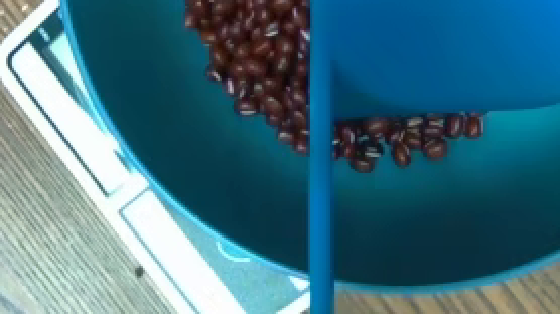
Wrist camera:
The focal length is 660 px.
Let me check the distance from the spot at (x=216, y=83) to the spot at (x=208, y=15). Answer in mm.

Estimated: 21 millimeters.

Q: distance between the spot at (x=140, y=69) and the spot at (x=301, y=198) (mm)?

approx 59 millimeters

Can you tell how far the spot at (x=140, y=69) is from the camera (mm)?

Its depth is about 184 millimeters.

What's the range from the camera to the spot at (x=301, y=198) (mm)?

I'd say 197 millimeters.

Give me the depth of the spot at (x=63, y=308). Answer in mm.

Around 286 millimeters.

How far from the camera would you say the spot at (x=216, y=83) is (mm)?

About 209 millimeters from the camera.

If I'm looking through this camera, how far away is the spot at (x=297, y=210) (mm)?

Its depth is about 189 millimeters.

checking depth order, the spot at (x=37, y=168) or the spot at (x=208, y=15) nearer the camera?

The spot at (x=208, y=15).

